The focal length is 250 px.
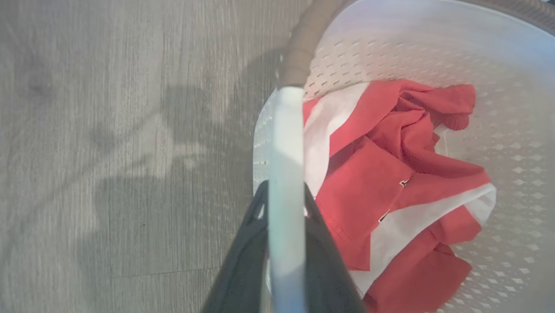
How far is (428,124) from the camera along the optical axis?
22.3cm

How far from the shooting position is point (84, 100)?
8.35 inches

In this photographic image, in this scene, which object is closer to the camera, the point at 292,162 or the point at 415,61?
the point at 292,162

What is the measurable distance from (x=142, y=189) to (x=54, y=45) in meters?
0.142

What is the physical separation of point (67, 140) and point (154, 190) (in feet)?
0.268

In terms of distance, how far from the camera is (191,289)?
9.11 inches

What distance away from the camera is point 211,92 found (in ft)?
0.785

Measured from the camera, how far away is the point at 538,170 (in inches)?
8.27

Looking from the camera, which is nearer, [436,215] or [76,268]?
[436,215]

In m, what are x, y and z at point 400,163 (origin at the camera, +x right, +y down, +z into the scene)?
(0.104, 0.006, 0.201)

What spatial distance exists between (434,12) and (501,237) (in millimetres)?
236

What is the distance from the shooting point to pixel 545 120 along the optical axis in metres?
0.199

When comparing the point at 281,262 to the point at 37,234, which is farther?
the point at 37,234

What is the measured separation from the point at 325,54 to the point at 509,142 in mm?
222

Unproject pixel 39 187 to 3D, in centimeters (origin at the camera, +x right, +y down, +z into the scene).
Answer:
(-19.7, 2.5, 20.3)

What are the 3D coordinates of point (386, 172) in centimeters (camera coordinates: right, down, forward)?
(9.0, 1.3, 19.9)

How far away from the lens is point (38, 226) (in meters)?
0.203

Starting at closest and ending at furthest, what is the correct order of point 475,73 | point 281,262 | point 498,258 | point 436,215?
point 281,262 < point 436,215 < point 475,73 < point 498,258

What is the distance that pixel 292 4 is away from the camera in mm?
262

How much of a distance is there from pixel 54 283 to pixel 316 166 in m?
0.240

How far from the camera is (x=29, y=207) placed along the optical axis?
0.201 m

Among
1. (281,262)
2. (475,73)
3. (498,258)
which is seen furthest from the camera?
(498,258)

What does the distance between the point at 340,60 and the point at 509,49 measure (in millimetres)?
127
